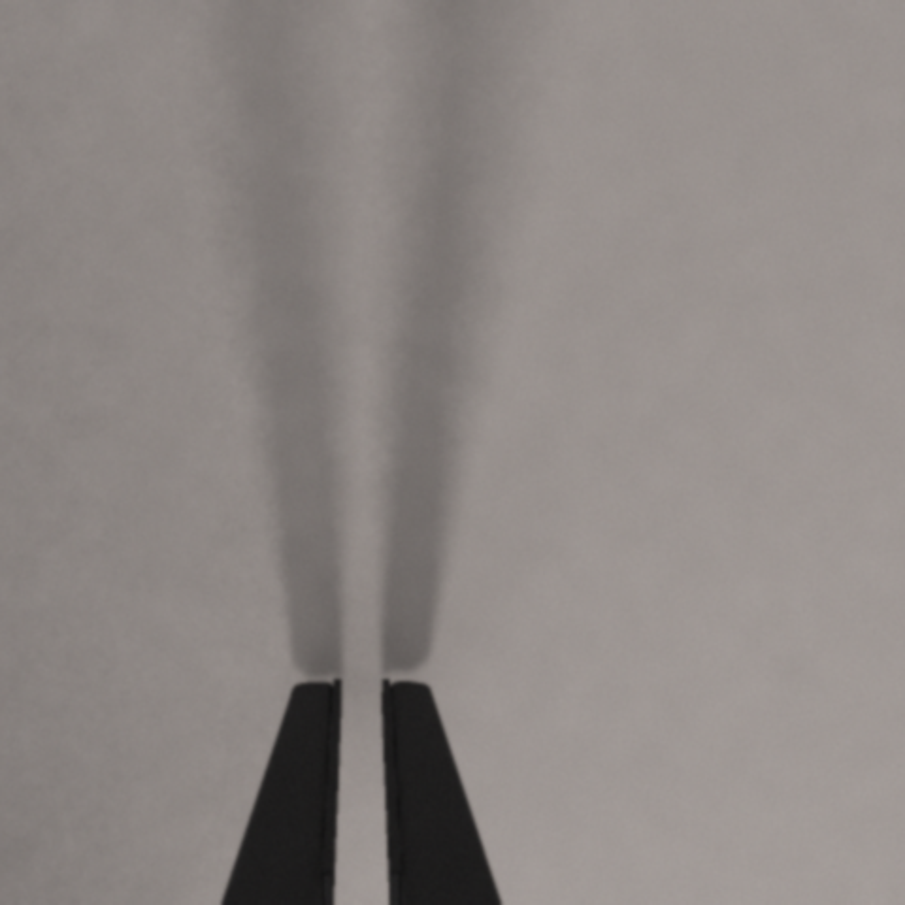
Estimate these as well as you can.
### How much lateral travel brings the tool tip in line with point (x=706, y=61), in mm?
right: 45 millimeters

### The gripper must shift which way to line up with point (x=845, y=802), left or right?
right

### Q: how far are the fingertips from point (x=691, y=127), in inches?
3.7 inches

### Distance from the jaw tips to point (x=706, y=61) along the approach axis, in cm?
0.5 centimeters

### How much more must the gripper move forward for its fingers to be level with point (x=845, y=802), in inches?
0.2 inches

